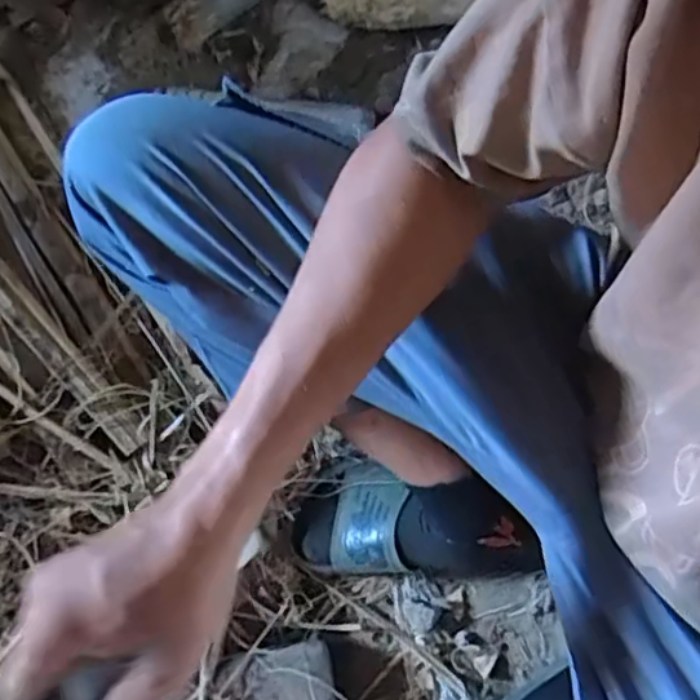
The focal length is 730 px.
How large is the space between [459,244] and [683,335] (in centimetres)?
14.3

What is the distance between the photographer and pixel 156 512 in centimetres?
37.4

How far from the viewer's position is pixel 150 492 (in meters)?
0.751

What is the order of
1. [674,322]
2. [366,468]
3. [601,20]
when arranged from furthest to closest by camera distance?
[366,468], [674,322], [601,20]

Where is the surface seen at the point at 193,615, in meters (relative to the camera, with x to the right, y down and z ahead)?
(-0.076, 0.129, 0.361)

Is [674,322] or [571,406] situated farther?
[571,406]

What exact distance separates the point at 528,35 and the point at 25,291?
2.179 ft

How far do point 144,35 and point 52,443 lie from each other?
1.610ft

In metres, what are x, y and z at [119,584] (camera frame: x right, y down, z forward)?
(-0.108, 0.110, 0.351)

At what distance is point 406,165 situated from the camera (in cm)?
39.5

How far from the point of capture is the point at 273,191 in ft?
1.662

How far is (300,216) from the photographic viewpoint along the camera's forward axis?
0.503m

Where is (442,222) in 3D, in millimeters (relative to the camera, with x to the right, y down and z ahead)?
(54, -74, 415)

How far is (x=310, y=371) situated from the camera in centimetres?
38.6

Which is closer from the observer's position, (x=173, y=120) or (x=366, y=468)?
(x=173, y=120)

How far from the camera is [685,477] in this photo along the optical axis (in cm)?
38.2

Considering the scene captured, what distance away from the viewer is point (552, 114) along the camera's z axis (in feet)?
1.034

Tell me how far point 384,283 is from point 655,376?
15.5 centimetres

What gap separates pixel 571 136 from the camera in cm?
31.6

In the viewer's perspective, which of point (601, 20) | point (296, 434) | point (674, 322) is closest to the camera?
point (601, 20)

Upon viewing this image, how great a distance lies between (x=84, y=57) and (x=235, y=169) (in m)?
0.551

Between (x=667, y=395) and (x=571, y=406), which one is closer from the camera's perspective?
(x=667, y=395)
